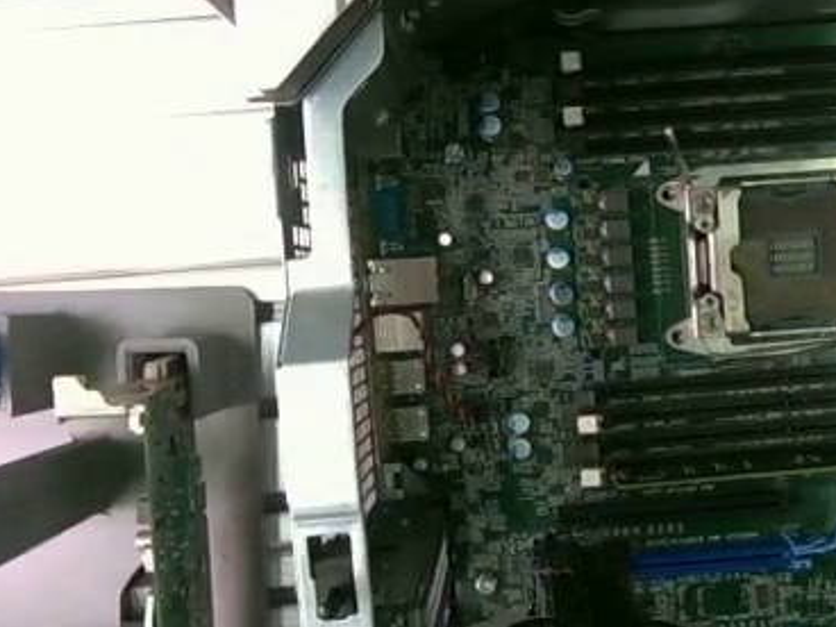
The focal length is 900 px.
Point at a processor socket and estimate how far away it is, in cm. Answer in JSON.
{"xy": [793, 248], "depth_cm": 34.9}
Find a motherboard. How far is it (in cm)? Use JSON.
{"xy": [764, 312], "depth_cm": 34.9}
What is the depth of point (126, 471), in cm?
36.6
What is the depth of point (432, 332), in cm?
34.2
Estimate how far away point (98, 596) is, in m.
0.367
